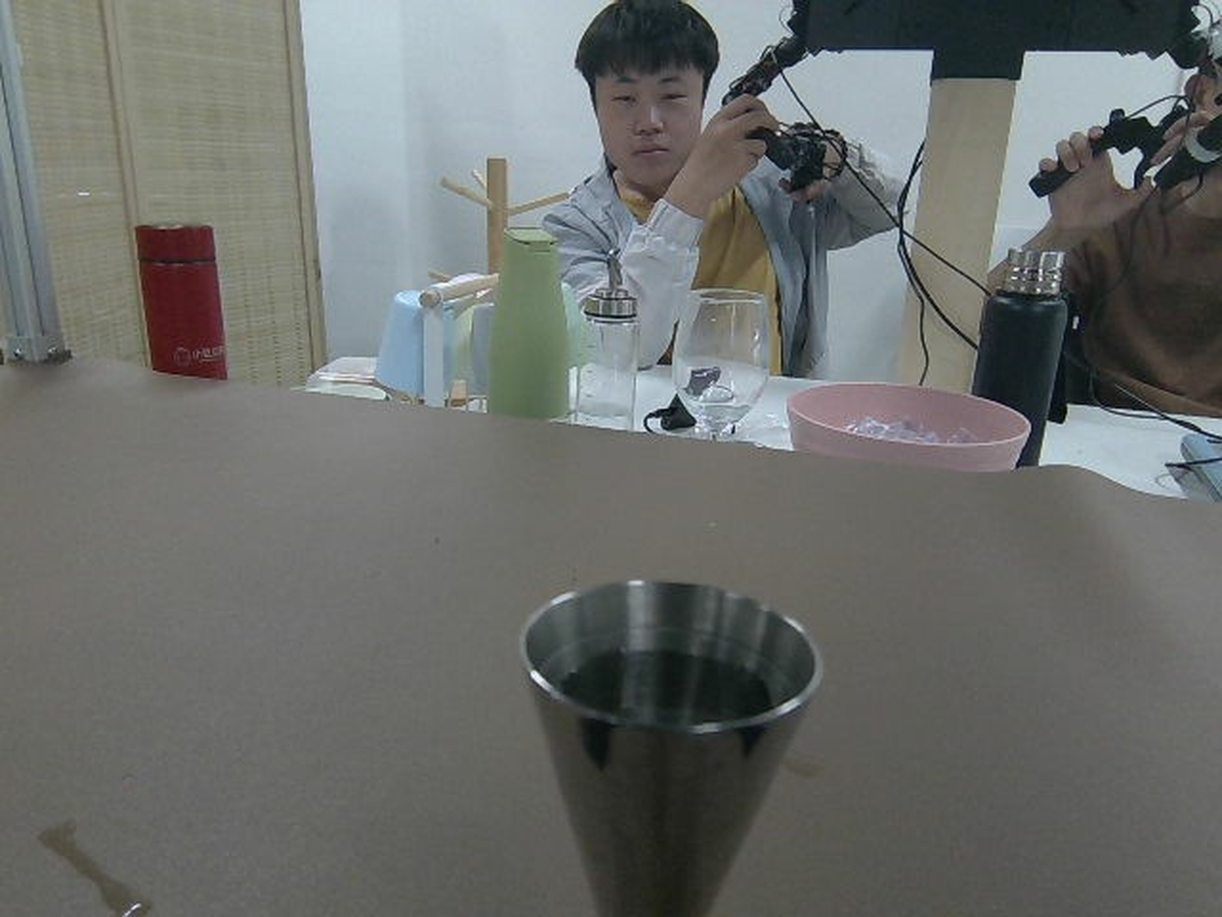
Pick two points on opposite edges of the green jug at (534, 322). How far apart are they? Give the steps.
Real size ≈ 5.9 cm
Edges: (494, 321), (566, 324)
Size in the image = √((566 - 494)² + (324 - 321)²) = 72 px
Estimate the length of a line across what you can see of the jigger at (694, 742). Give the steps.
Real size ≈ 4.8 cm
Edges: (650, 584), (729, 863)
Size in the image = √((729 - 650)² + (863 - 584)²) = 290 px
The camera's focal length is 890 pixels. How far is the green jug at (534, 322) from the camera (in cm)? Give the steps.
Depth = focal length · real size / size in the image = 890 · 5.9 / 72 = 72.9 cm
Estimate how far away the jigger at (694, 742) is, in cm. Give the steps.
Depth = focal length · real size / size in the image = 890 · 4.8 / 290 = 14.7 cm
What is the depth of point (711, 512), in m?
0.51
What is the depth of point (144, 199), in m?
1.56
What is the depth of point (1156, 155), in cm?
115.0
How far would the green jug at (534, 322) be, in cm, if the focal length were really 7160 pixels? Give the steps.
Depth = focal length · real size / size in the image = 7160 · 5.9 / 72 = 586.7 cm
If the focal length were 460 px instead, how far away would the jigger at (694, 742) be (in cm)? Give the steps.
Depth = focal length · real size / size in the image = 460 · 4.8 / 290 = 7.6 cm
